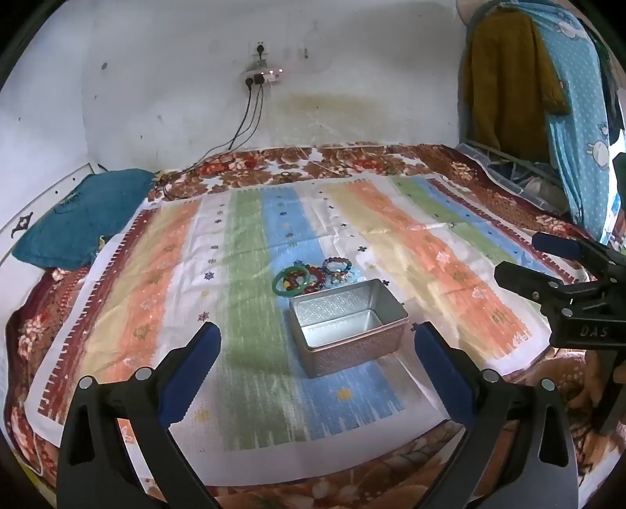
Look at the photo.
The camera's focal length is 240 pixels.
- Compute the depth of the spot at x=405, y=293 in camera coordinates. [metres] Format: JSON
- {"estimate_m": 0.42}
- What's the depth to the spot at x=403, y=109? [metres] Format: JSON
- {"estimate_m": 1.05}
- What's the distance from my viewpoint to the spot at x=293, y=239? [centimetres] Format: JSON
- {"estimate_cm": 57}
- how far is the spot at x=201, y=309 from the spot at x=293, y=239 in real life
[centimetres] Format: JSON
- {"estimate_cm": 28}
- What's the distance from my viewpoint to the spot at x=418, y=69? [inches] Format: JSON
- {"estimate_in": 36}
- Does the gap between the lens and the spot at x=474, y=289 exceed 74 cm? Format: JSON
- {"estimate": false}
